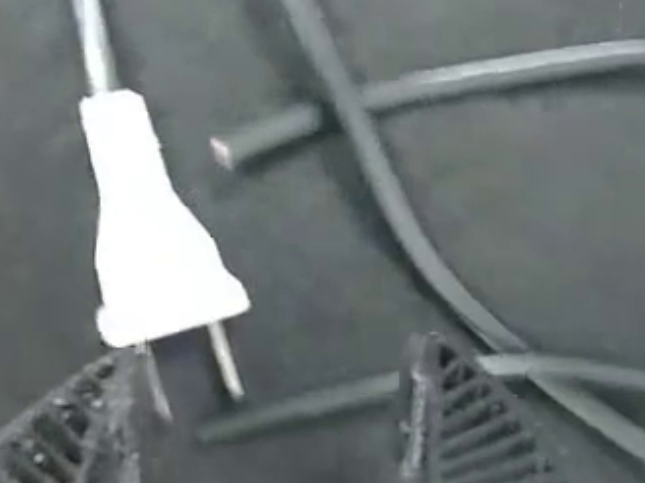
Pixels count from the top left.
In camera coordinates, point <622, 309> has a depth of 17.0 centimetres.
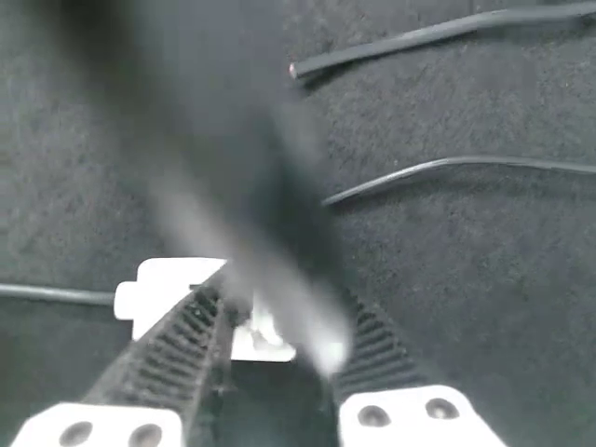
In camera coordinates, the white two-prong plug at <172, 285> has a depth of 13.2 centimetres.
